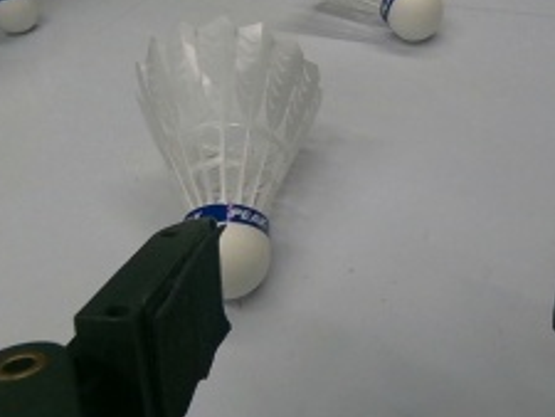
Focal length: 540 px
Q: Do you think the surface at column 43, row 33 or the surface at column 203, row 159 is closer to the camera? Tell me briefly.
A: the surface at column 203, row 159
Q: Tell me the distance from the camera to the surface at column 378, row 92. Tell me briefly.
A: About 22.9 cm.
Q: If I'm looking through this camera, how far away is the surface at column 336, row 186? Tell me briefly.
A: About 19.2 cm from the camera.
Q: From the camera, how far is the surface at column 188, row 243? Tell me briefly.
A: Around 8.9 cm.
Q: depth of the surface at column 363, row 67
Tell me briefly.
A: Somewhere near 24.6 cm.
